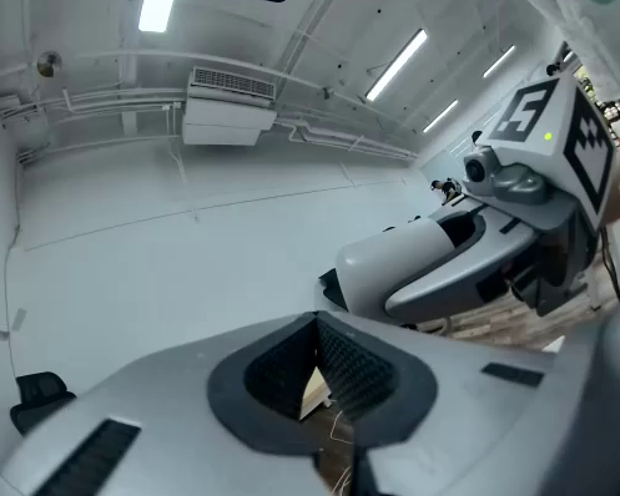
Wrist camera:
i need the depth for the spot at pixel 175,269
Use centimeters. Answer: Roughly 134.4 cm
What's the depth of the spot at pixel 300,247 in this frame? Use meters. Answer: Roughly 2.038 m
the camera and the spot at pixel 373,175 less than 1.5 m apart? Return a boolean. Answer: False
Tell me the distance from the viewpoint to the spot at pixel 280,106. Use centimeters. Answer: Roughly 199.6 cm
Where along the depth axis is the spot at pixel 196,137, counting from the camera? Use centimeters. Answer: Roughly 154.2 cm
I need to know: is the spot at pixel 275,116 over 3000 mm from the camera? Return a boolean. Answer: False
